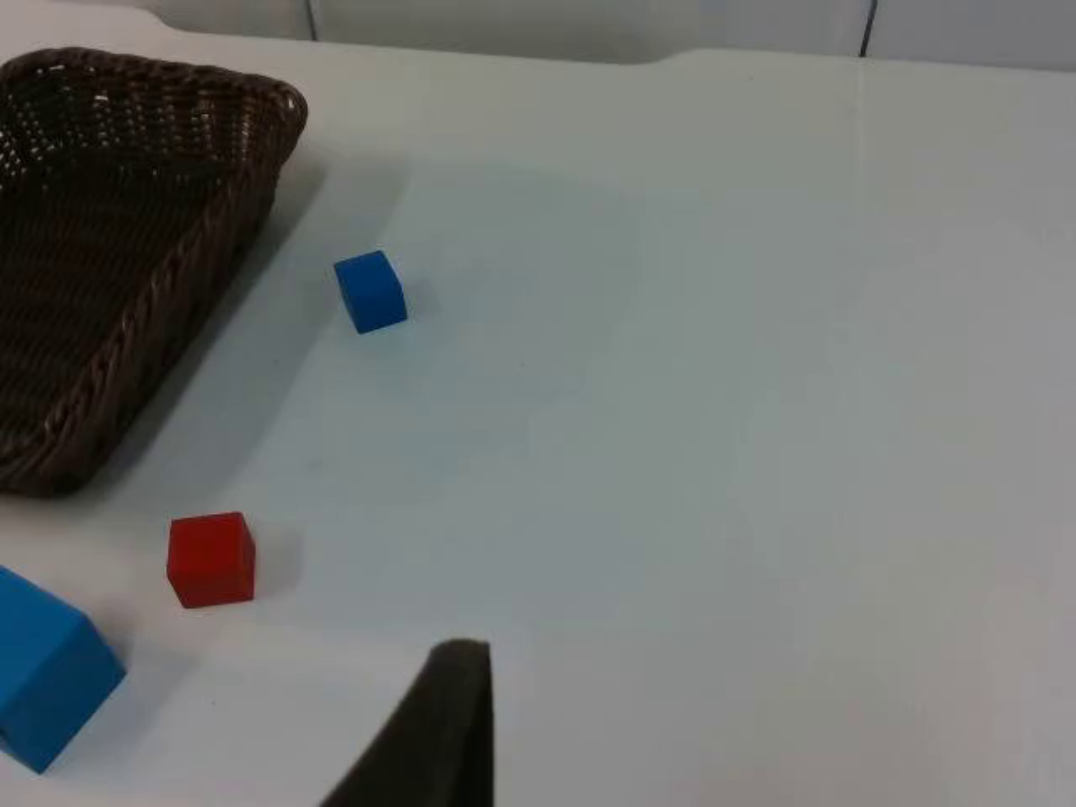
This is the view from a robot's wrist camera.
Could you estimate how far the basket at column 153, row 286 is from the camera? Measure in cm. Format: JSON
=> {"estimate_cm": 48.9}
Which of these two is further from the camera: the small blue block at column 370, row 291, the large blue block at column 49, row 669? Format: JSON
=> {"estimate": "small blue block"}
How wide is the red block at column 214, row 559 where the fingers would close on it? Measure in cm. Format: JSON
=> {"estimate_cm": 3.5}
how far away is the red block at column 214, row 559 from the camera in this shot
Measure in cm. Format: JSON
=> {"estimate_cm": 42.5}
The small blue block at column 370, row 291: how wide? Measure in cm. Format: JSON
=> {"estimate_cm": 3.0}
